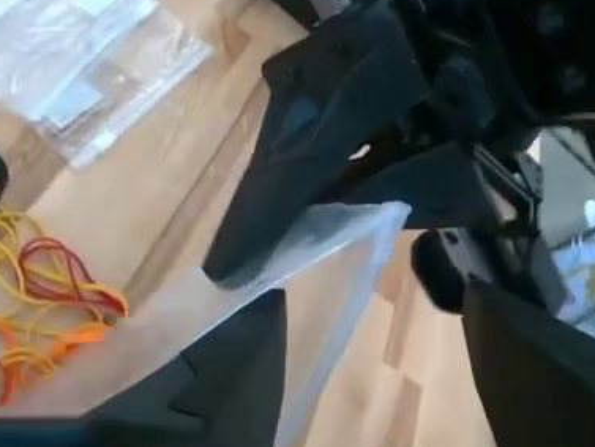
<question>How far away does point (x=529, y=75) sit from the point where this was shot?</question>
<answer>14.8 centimeters</answer>
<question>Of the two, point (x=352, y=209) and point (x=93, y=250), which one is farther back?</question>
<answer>point (x=93, y=250)</answer>
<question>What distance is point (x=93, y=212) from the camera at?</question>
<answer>32.2 centimeters</answer>
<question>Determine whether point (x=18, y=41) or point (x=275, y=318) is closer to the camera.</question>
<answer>point (x=275, y=318)</answer>
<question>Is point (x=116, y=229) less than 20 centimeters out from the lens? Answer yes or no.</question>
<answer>no</answer>
